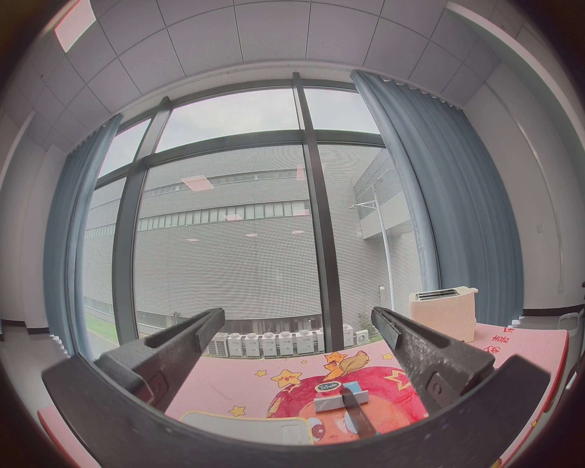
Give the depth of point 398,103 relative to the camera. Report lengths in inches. 34.2 in
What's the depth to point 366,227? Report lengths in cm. 89.1 cm
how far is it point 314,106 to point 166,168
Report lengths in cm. 134.9 cm
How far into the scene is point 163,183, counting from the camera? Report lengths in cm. 102.8 cm
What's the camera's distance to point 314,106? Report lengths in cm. 112.1 cm
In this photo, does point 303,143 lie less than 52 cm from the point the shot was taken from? Nope
